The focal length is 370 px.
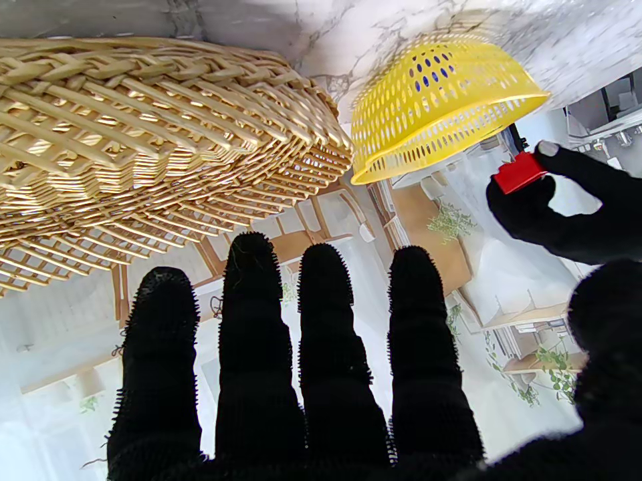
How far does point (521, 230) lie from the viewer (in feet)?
0.997

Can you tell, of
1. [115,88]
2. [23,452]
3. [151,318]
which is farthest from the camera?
[23,452]

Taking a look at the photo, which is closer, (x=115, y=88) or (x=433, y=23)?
(x=115, y=88)

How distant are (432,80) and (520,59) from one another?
21.1 centimetres

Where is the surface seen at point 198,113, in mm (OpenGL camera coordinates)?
(-51, 53, -158)

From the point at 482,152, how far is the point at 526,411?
33.47 inches

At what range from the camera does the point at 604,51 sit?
48.2 cm

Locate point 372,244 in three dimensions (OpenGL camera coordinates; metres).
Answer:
(0.130, -0.011, -0.917)

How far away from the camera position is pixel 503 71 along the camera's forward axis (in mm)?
283

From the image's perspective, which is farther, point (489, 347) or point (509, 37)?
point (489, 347)

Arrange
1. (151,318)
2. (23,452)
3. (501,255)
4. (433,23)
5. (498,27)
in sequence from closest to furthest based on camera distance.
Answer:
(151,318) < (433,23) < (498,27) < (23,452) < (501,255)

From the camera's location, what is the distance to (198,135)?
15.5 cm

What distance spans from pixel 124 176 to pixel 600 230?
0.375 m

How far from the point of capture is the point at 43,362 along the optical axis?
1.816 ft

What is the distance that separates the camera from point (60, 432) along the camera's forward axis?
53.3 centimetres

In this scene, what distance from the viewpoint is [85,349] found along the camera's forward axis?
1.911ft

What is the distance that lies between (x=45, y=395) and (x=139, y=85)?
1.907 ft

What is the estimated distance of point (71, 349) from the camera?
0.575 metres

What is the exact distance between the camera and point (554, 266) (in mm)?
1180

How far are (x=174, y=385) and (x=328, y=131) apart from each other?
0.155 meters

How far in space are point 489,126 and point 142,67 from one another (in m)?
0.340

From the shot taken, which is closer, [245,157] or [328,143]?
[328,143]

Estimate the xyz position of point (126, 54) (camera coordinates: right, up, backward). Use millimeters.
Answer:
(-81, 77, -157)
